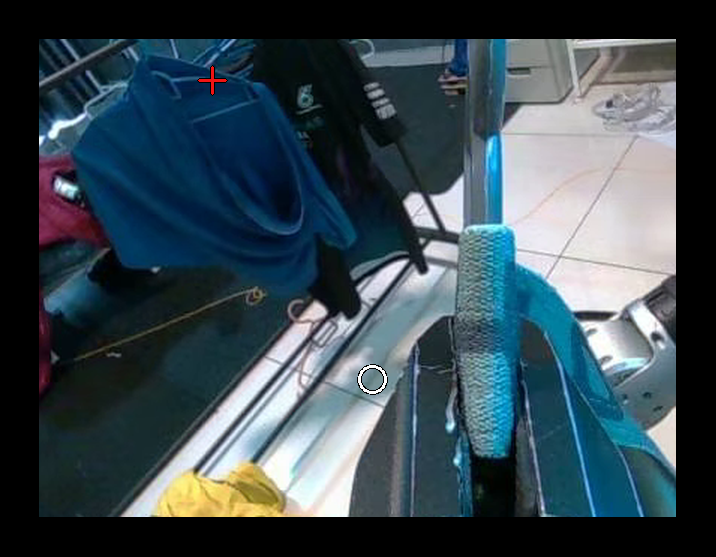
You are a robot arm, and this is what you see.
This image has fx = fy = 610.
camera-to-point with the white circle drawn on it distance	48.8 in
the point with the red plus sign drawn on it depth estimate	35.9 in
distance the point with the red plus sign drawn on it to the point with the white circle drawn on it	25.5 in
